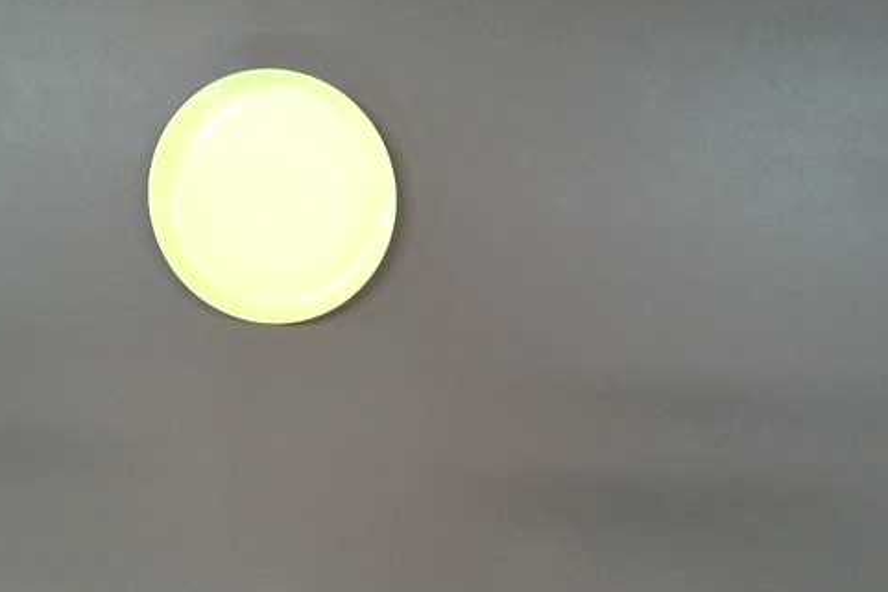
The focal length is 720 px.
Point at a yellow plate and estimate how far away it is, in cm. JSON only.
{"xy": [272, 194], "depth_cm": 54.5}
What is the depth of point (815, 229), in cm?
54.3
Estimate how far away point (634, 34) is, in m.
0.515
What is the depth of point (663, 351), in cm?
56.8
